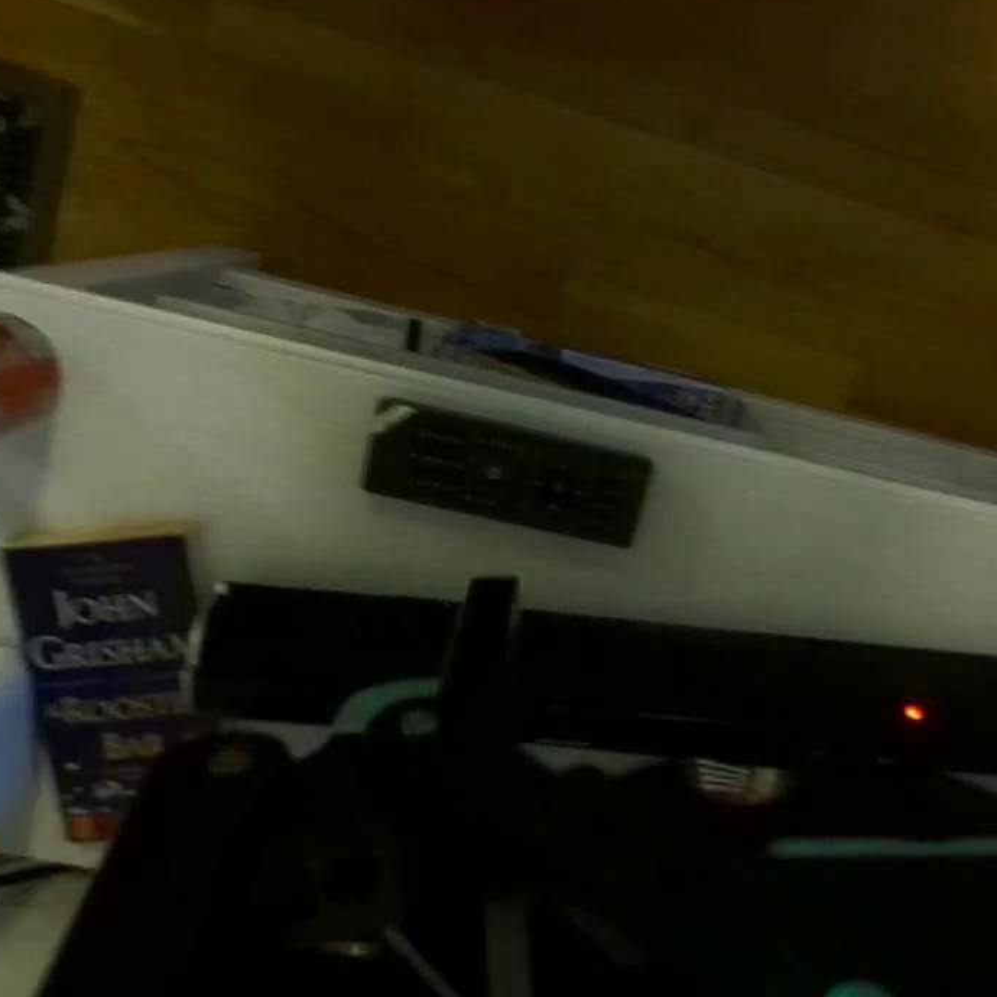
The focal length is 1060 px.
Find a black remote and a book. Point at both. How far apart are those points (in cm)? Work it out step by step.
Black remote: at (506, 473), depth ≈ 61.1 cm
Book: at (106, 665), depth ≈ 62.2 cm
Gap across the image ≈ 26.1 cm
Depth gap = 62.2 − 61.1 = 1.1 cm
Distance = √(gap across the image² + depth gap²) = √(26.1² + 1.1²) = 26.1 cm
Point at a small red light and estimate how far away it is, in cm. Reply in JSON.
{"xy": [915, 711], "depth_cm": 59.0}
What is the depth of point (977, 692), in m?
0.604
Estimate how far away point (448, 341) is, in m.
1.044
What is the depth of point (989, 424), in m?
1.310
